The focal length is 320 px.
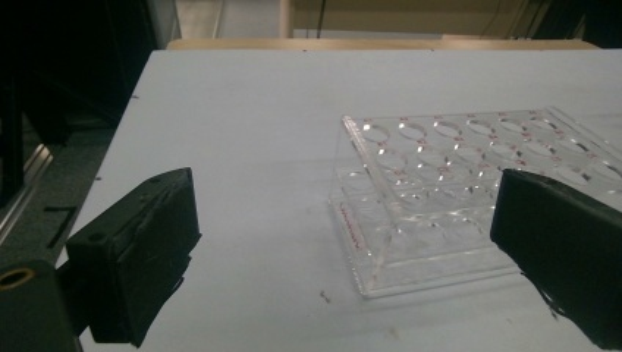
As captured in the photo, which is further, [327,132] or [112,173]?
[327,132]

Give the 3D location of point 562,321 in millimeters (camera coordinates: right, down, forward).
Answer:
(146, 85, 183)

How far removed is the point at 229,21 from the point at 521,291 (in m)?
2.879

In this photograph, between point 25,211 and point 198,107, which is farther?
point 25,211

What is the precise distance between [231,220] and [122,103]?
1354mm

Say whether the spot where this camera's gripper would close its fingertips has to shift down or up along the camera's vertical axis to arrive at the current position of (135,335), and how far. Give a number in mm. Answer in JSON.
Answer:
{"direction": "down", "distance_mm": 30}

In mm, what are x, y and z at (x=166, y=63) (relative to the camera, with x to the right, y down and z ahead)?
(-177, -138, 388)

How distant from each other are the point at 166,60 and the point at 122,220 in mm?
389

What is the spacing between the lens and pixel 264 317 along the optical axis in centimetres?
17.2

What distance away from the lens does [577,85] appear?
43.0 centimetres

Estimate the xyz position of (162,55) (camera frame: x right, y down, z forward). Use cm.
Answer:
(-19.0, -15.6, 40.6)

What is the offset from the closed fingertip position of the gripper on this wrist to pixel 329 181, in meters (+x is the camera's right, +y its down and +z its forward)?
(0.005, 0.002, 0.144)

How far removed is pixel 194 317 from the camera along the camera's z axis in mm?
169

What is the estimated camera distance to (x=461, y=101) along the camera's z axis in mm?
371

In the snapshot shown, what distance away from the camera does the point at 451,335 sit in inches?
6.80

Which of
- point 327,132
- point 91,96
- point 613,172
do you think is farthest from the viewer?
point 91,96

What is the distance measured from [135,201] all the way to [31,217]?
1288 mm

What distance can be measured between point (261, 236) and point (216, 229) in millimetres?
31

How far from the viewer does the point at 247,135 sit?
0.292m

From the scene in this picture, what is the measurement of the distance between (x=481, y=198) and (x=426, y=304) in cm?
7.3

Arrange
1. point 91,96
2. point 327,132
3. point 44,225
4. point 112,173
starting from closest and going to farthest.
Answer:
point 112,173, point 327,132, point 44,225, point 91,96

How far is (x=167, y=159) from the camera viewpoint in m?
0.261

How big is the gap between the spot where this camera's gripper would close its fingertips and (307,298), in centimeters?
9.9

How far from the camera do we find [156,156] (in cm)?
26.2

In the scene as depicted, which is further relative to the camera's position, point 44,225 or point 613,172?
point 44,225

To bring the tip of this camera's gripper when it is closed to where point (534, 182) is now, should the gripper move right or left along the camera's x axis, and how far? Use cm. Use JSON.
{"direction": "right", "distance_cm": 5.0}

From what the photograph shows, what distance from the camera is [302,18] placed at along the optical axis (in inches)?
60.00
